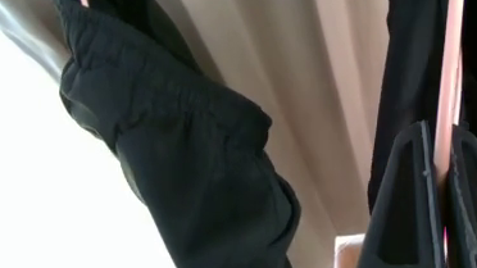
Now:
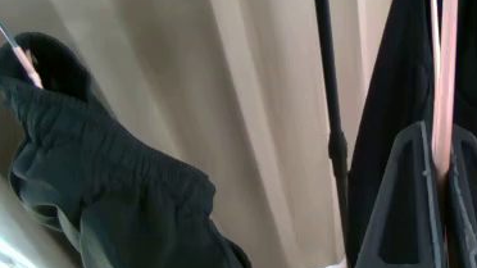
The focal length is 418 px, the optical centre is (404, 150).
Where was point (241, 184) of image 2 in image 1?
[326, 109]
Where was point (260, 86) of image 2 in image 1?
[350, 9]
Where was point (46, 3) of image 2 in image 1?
out of view
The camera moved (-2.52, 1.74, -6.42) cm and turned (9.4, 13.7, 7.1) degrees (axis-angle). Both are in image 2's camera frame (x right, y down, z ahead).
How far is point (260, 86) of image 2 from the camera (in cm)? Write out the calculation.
Same point in image 1: (350, 9)
Lens distortion: small
With the camera's turn undone = (350, 9) rotated by (-9.4, -13.7, -7.1) degrees = (234, 90)
Disparity in x = 234 - 260 = -26 px
Pixels from centre = 234 - 404 = -170 px
Depth = (focal length * move right - pixels from centre * move ahead) / disparity = (418 * (-2.52) - (-170) * (-6.42)) / (-26) = (-1053.36 - 1091.4) / (-26) = -2144.76 / (-26) = 82.5 cm
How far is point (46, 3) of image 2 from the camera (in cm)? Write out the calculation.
Same point in image 1: out of view, so can't triangulate
Depth: about 52.4 cm
